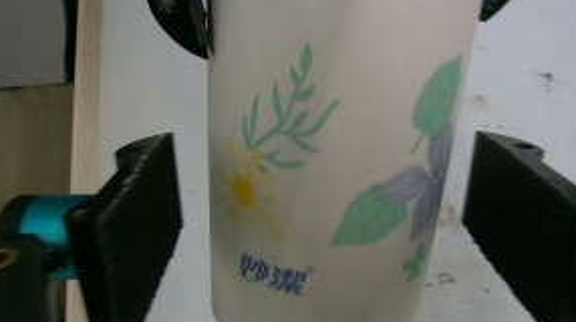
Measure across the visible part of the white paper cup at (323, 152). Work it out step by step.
Real span ≈ 4.6 cm
Endpoints: (210, 152), (448, 152)
Span in the image = 448 - 210 = 238 px
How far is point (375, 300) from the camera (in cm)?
8.8
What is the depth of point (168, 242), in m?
0.092
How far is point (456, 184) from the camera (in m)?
0.230
